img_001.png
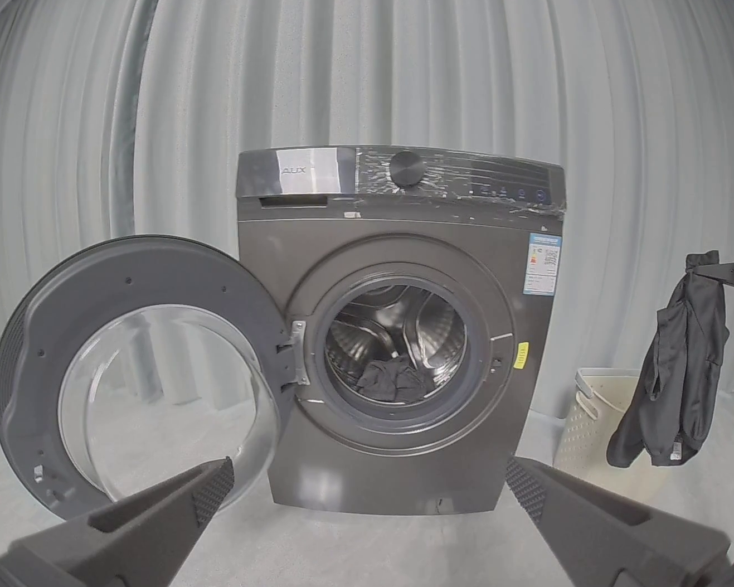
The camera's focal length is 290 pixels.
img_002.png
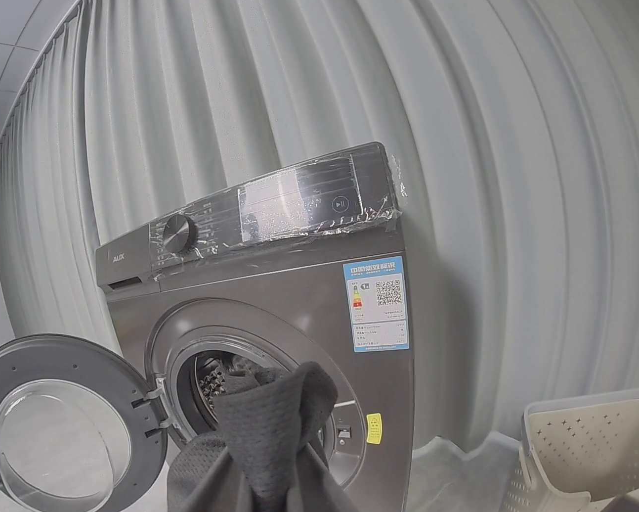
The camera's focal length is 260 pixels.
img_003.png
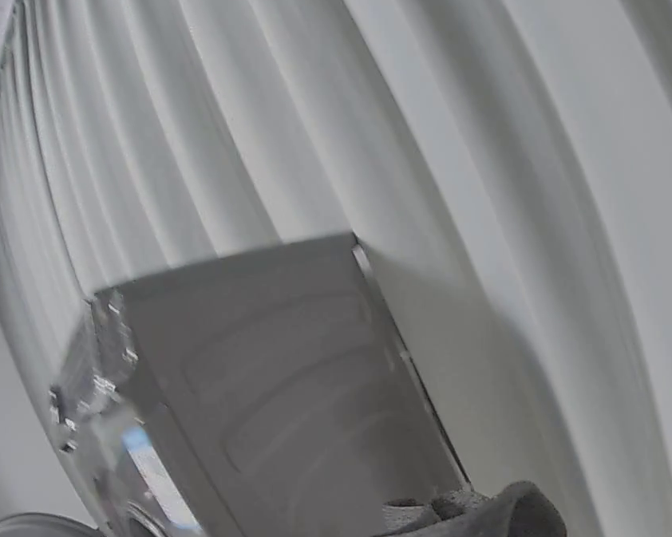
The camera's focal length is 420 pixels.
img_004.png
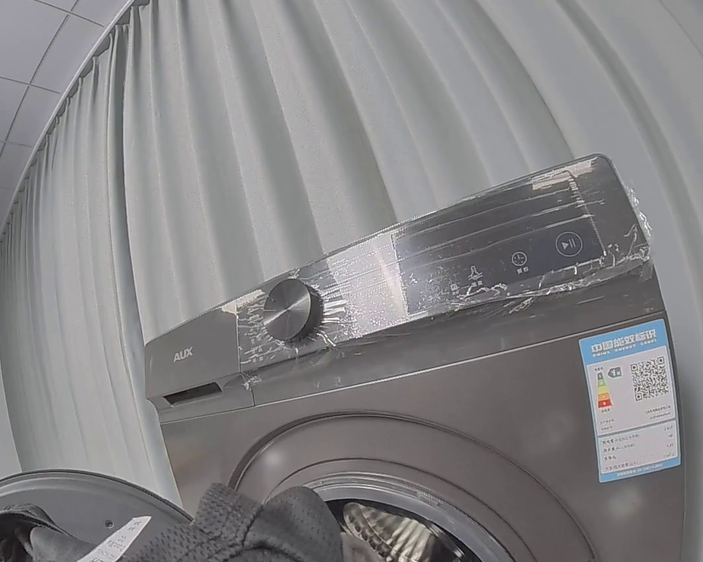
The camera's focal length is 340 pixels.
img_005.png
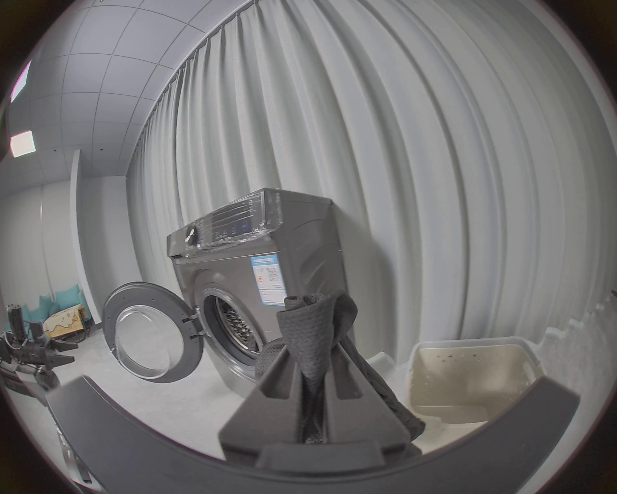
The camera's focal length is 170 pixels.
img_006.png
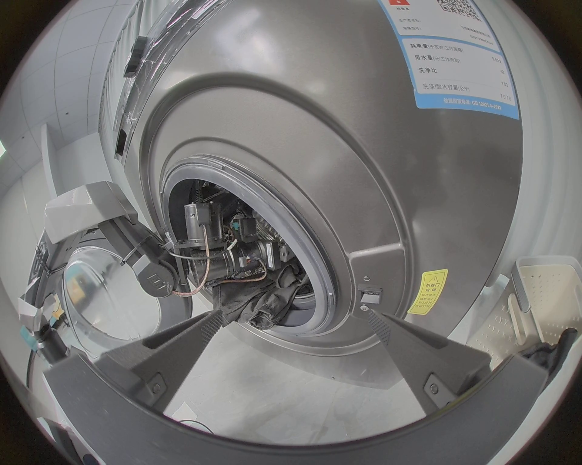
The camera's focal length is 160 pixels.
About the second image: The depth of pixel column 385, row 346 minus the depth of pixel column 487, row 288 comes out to -33 cm.
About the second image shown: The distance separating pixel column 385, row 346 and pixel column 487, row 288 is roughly 50 cm.
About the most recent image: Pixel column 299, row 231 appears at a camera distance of 13 cm.
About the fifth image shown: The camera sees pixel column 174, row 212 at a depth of 122 cm.
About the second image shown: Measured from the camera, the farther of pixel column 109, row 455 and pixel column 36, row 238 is pixel column 36, row 238.
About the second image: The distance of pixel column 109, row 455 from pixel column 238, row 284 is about 41 cm.
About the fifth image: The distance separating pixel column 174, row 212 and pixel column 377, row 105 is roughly 165 cm.
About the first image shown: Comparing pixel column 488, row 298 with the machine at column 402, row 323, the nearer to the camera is pixel column 488, row 298.
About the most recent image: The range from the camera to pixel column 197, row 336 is 7 cm.
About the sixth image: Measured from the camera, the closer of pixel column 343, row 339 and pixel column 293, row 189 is pixel column 293, row 189.
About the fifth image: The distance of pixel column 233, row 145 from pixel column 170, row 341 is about 109 cm.
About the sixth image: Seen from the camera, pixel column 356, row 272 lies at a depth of 13 cm.
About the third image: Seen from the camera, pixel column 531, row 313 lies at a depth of 51 cm.
